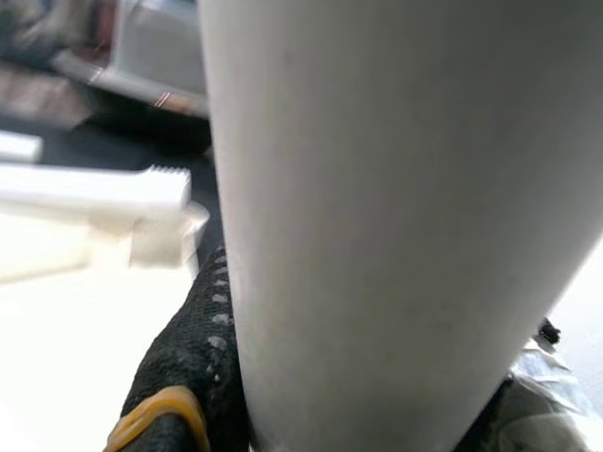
[INFO] depth reading for point (x=488, y=296): 0.050 meters
[INFO] point (x=502, y=392) vs point (x=399, y=46) farther: Point (x=502, y=392)
[INFO] measured depth of the leg at (x=374, y=210): 0.043 meters
[INFO] depth order point (x=83, y=236) vs point (x=579, y=129) - farther: Point (x=83, y=236)
[INFO] point (x=333, y=267) depth value: 0.049 meters
[INFO] Euclidean the leg at (x=374, y=210)–point (x=488, y=296): 0.020 meters
